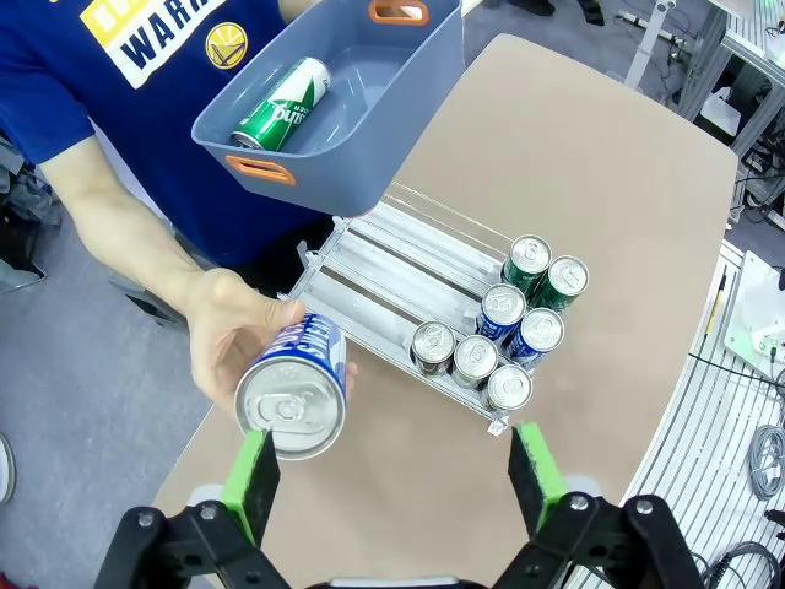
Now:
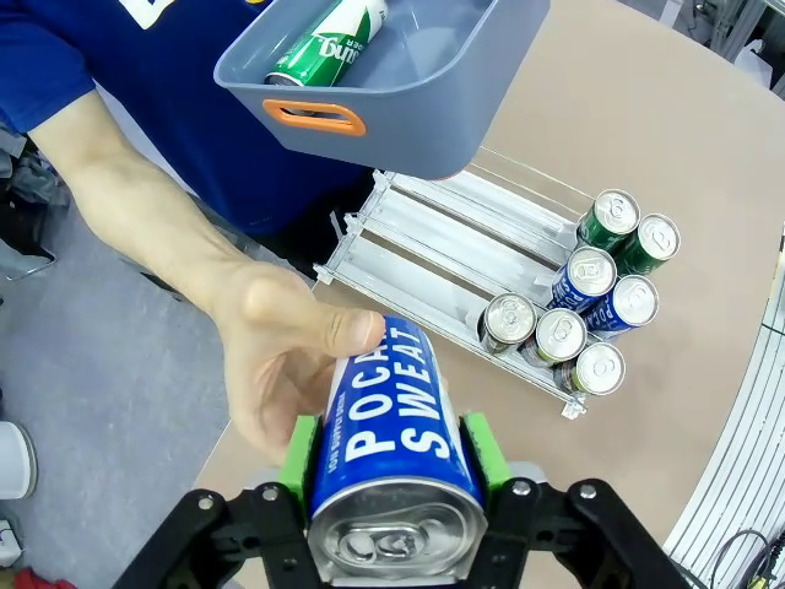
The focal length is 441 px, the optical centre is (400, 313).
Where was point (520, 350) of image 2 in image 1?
[450, 372]
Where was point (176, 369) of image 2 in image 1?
[154, 390]
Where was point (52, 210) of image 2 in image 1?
[44, 228]
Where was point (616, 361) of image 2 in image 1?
[524, 381]
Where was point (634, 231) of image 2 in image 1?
[545, 270]
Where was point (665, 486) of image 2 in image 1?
hidden
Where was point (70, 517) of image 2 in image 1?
[45, 525]
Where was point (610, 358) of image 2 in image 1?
[518, 379]
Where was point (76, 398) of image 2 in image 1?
[57, 411]
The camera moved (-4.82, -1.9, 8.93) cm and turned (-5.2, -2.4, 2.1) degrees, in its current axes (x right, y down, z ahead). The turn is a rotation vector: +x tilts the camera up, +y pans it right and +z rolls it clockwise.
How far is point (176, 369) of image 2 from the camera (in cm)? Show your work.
Match in image 1: (154, 390)
Lens distortion: too large to triangulate
Depth ≈ 158.5 cm
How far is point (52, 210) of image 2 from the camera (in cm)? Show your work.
Match in image 1: (44, 228)
Lens distortion: too large to triangulate
Depth ≈ 186.9 cm
